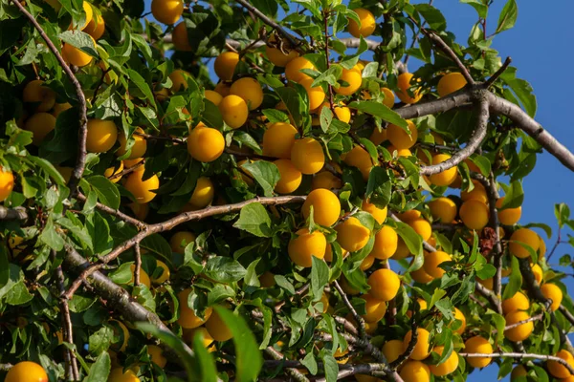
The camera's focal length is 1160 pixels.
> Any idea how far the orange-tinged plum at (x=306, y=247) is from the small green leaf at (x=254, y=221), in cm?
About 4.2 centimetres apart.
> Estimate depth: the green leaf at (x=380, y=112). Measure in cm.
About 91.7 centimetres from the camera.
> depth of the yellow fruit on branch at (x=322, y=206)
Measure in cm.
Maybe 86.0 centimetres.
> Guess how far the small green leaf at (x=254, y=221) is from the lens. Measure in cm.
It's roughly 84.6 centimetres from the lens.
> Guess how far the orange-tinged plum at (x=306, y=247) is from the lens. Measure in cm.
It's 84.1 centimetres away.
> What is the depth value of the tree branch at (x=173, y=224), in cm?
About 83.3 centimetres.
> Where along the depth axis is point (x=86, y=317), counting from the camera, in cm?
It's about 79.6 centimetres away.
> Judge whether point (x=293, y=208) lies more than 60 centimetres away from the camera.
yes
